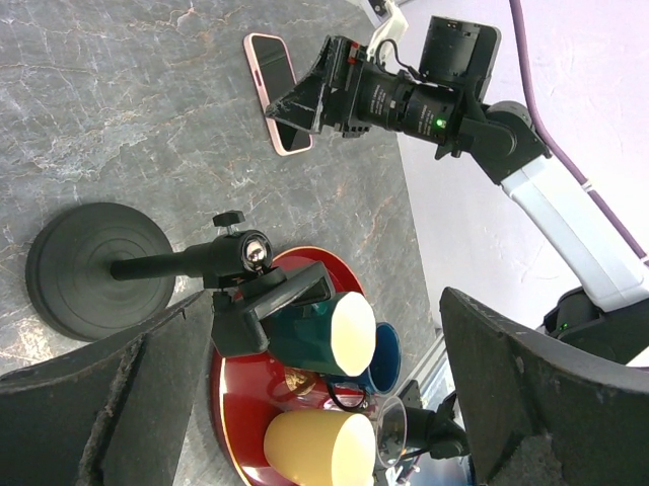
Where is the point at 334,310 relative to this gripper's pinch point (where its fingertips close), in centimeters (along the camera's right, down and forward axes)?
(0.5, 4.4, 23.0)

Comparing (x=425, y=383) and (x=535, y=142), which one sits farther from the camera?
(x=425, y=383)

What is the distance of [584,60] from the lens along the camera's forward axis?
672 millimetres

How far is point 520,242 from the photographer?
790 millimetres

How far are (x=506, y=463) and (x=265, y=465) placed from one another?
398 mm

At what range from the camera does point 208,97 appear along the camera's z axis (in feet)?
1.403

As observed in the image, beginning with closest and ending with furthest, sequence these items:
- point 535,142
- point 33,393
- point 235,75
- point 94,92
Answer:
point 33,393, point 94,92, point 535,142, point 235,75

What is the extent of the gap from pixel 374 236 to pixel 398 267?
10.0 centimetres

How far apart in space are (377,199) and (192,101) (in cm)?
39.9

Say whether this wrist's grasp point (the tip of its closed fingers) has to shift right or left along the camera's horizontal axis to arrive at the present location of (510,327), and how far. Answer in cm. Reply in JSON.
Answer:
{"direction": "right", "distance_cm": 4.8}

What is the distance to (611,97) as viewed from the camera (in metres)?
0.665

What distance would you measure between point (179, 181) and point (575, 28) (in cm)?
70.2

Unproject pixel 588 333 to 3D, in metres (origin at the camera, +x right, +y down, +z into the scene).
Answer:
(0.269, 0.093, 0.409)

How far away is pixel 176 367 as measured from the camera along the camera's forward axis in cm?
11.3

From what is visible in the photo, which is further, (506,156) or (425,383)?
(425,383)

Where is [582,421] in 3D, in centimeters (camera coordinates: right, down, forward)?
(4.2, 2.9, 6.5)

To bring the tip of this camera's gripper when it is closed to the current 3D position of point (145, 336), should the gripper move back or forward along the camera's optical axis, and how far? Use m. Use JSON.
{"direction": "back", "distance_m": 0.054}

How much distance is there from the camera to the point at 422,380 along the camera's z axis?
80.1 cm

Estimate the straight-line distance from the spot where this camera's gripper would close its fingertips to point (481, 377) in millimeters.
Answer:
62

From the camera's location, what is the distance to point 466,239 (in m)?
0.841

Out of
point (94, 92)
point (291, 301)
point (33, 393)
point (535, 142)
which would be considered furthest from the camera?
point (535, 142)

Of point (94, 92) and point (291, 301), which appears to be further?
point (94, 92)

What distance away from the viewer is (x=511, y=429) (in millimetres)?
91

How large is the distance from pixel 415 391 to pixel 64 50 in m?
0.721

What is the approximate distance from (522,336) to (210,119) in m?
0.407

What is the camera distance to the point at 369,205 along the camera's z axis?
0.700 meters

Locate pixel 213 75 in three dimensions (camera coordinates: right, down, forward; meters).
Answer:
(-0.130, -0.188, 0.438)
